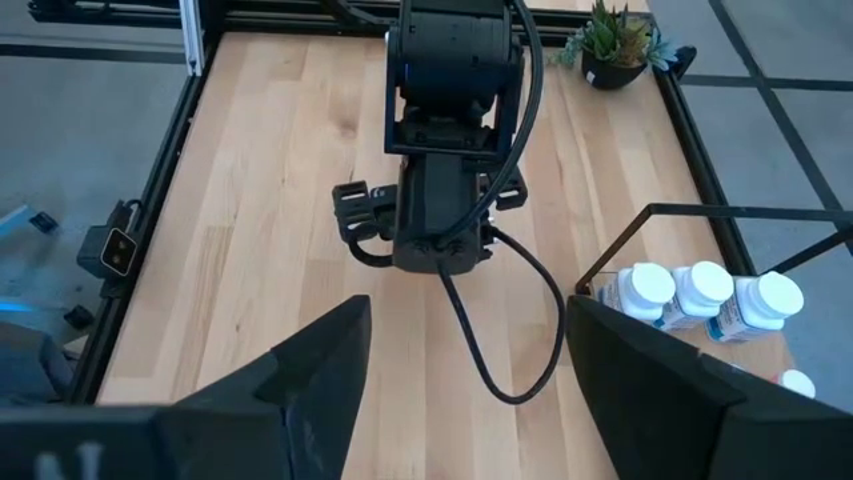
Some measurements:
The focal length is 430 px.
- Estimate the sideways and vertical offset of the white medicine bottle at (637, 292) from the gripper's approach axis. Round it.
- Right: 18 cm, down: 13 cm.
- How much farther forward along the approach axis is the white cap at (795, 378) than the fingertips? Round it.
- Approx. 21 cm.
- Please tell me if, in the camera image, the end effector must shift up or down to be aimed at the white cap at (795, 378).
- Down.
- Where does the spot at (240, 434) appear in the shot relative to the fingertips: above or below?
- Below.
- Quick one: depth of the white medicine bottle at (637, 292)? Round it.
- Approx. 38 cm.
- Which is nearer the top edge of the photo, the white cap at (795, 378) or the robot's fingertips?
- The robot's fingertips.
